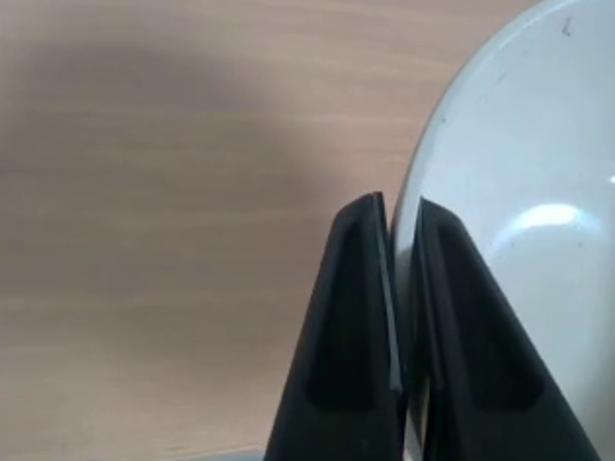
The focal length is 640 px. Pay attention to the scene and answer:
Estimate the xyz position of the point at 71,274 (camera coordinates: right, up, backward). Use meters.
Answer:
(-0.081, -0.015, -0.224)

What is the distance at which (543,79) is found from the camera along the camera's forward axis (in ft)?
0.502

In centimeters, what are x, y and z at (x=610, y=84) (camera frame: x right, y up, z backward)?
(7.7, 3.7, -15.8)

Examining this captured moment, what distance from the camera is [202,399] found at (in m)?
0.220

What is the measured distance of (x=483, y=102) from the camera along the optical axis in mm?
147

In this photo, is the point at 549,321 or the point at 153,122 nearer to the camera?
the point at 549,321

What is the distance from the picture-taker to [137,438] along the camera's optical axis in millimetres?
211

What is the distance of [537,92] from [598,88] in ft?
0.058

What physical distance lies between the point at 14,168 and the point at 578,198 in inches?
7.54

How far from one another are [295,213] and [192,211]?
42 mm

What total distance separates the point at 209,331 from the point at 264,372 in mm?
24

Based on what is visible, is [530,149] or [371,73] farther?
[371,73]

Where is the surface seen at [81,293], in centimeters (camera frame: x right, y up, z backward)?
(-7.7, -2.2, -22.3)

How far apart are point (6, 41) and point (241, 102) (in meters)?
0.094

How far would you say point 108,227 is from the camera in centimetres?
23.7

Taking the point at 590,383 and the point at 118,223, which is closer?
the point at 590,383

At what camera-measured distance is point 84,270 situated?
8.92 inches

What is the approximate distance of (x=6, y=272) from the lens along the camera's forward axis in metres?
0.218

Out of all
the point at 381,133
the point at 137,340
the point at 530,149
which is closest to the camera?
the point at 530,149

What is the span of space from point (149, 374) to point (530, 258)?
130mm

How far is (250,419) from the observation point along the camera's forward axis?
0.222 metres

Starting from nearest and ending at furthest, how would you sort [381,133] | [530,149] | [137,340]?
1. [530,149]
2. [137,340]
3. [381,133]

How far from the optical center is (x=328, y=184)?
27.9 cm
